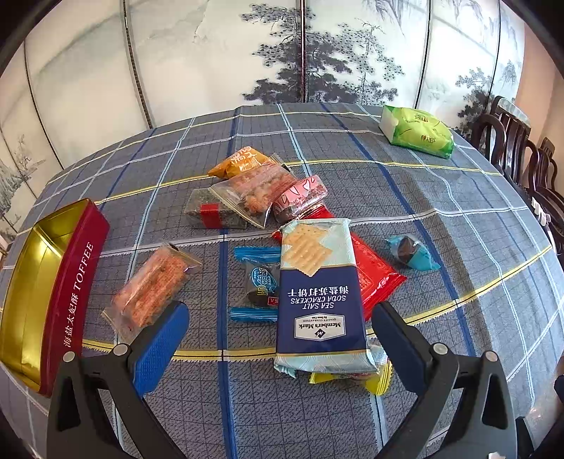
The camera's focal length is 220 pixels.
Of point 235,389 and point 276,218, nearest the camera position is point 235,389.
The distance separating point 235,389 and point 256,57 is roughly 70.0 cm.
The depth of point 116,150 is 39.1 cm.
